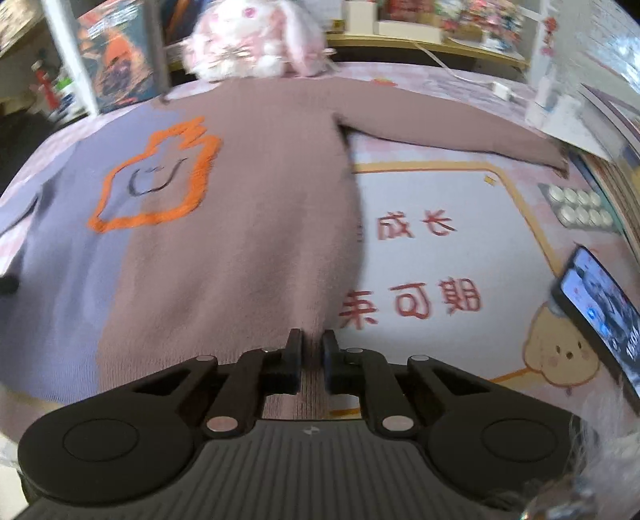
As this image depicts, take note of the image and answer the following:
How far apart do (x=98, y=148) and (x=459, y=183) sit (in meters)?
0.445

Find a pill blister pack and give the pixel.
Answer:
(580, 204)

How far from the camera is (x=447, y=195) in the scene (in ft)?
0.739

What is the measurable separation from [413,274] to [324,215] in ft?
0.245

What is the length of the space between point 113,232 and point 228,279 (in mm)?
133

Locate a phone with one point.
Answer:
(600, 308)

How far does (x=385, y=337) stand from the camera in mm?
166

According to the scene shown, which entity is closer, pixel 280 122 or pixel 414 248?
pixel 414 248

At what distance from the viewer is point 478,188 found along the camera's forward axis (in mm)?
229

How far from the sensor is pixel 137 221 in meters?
0.226

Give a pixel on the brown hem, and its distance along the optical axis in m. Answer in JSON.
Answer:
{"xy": [308, 384], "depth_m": 0.134}

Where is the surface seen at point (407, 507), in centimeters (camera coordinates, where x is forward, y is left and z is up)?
(3.3, -1.5, -3.8)

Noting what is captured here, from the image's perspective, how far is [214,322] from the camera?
160 mm

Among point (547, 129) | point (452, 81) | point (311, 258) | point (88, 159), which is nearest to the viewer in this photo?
point (311, 258)

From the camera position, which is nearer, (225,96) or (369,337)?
(369,337)

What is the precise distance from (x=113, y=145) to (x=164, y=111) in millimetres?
87

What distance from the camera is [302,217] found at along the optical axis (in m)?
0.211

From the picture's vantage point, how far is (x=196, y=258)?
197mm

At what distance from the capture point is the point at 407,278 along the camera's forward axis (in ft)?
0.613

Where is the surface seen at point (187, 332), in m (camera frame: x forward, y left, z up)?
(0.155, 0.068, -0.037)
